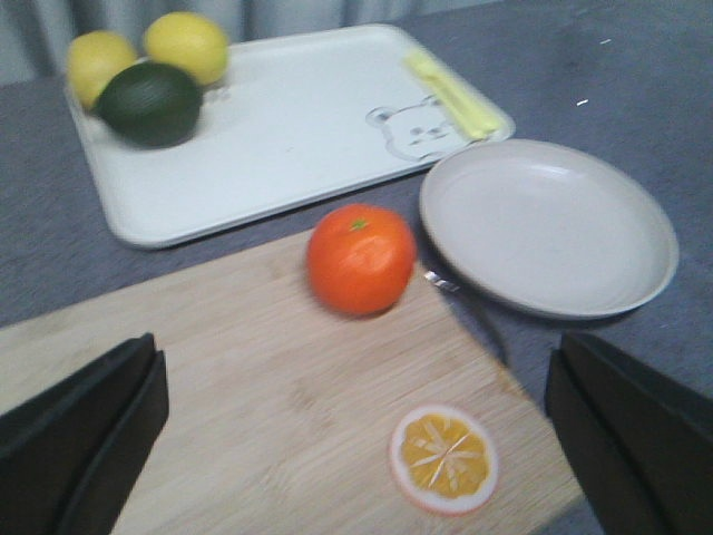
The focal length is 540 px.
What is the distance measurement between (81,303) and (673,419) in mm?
346

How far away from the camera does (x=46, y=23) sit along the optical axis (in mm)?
531

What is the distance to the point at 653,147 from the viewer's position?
0.566 metres

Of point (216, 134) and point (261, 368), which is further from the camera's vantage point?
point (216, 134)

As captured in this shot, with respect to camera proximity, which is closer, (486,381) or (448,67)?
(486,381)

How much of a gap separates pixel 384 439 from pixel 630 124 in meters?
0.471

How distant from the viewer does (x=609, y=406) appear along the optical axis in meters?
0.082

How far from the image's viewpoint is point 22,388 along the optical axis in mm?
298

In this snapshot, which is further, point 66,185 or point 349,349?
point 66,185

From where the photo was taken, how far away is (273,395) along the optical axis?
1.024 ft

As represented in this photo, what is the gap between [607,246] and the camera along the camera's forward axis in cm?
44.1

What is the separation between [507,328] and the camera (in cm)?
38.0

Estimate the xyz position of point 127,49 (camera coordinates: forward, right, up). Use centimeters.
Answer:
(49.1, -20.5, 17.2)

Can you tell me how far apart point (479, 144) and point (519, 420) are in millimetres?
260

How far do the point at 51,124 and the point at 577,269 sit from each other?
1.533 ft

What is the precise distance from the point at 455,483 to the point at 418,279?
144mm

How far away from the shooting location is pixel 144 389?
91 millimetres

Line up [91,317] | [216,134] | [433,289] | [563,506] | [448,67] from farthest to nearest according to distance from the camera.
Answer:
[448,67], [216,134], [433,289], [91,317], [563,506]

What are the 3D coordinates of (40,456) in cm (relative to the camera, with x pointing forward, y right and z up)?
(6.5, -3.7, -2.5)

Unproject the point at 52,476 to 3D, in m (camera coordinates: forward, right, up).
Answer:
(0.067, -0.037, -0.029)

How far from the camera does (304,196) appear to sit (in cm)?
44.0

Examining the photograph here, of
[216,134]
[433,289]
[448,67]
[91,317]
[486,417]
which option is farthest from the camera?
[448,67]

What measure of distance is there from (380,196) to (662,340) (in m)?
0.237
